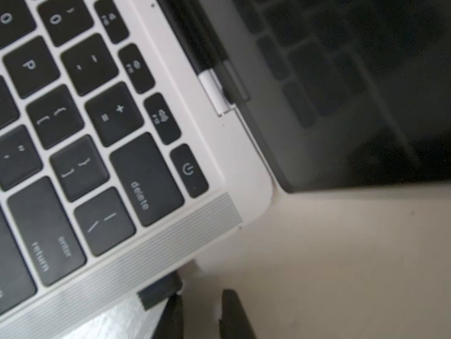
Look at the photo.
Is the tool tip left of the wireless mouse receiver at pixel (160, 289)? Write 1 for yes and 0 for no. 0
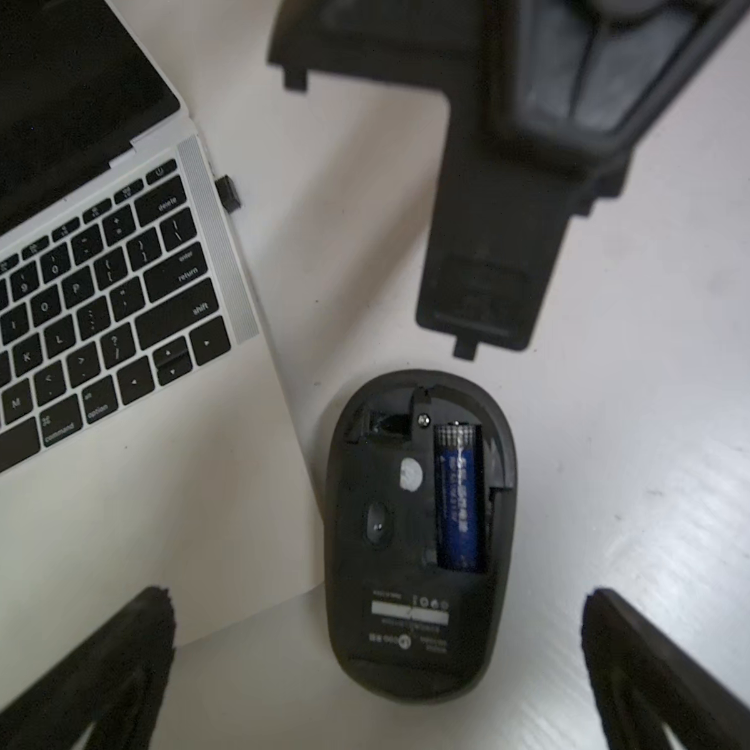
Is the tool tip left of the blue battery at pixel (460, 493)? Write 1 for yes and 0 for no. 1
